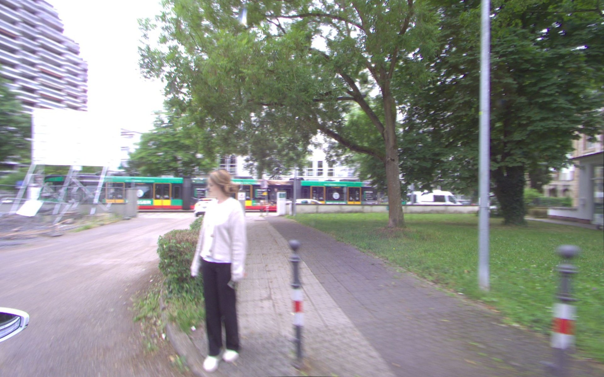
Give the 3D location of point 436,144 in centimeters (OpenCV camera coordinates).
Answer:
(643, -228, 1481)

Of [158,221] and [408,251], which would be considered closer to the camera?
[408,251]

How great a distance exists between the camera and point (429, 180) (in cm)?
1508

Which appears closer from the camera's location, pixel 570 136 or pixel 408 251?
pixel 408 251

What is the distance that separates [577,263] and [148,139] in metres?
40.2

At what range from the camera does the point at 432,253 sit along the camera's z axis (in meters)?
7.02

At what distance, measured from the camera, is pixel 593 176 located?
56.8ft

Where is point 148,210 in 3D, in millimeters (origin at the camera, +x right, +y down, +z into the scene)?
(-15504, 1622, 31173)

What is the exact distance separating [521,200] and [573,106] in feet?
13.9

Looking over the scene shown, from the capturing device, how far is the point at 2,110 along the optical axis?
889 inches

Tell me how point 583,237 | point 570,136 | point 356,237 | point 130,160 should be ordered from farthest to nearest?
point 130,160, point 570,136, point 583,237, point 356,237

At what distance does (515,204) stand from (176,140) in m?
36.3

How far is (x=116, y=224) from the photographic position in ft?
55.0

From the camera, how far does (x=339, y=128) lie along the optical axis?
42.9ft

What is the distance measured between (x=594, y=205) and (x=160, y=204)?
32634 mm

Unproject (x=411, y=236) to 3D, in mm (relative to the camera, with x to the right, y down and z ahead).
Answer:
(3451, 1293, 9780)

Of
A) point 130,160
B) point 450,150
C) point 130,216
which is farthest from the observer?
point 130,160

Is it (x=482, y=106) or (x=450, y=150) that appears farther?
(x=450, y=150)

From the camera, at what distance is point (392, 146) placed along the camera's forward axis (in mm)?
10783

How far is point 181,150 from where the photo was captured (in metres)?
38.5

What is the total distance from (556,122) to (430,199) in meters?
19.2

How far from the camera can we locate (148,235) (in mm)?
12413

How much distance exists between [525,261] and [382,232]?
456cm
